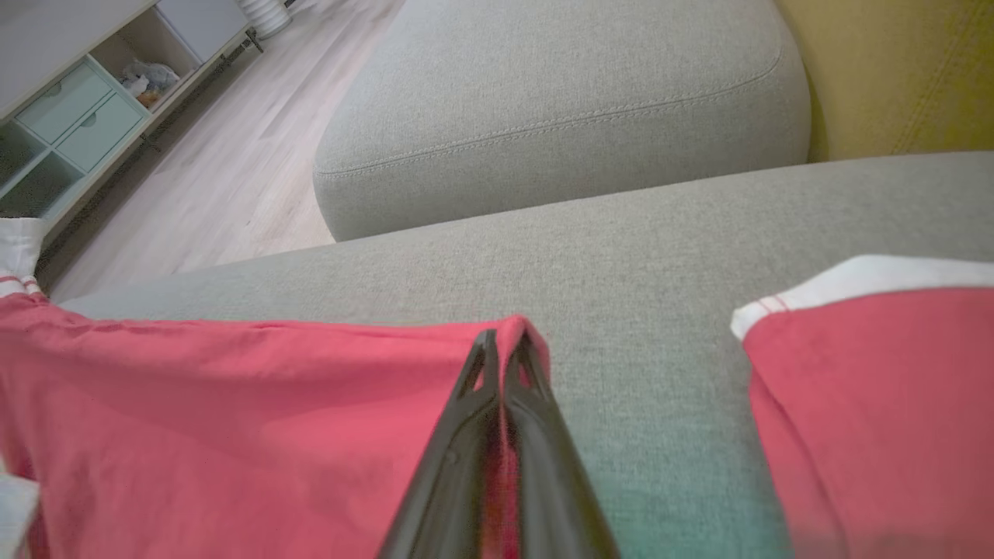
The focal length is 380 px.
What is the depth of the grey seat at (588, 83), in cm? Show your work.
Actual size: about 49.1 cm
Opposite edges: (327, 128), (796, 49)
Apparent size = sqrt((796 - 327)^2 + (128 - 49)^2) = 476 px
Distance from the camera = focal length * actual size / apparent size = 380 * 49.1 / 476 = 39.2 cm
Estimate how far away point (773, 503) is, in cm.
12.1
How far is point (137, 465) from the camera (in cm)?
19.8
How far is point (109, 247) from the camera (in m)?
1.44
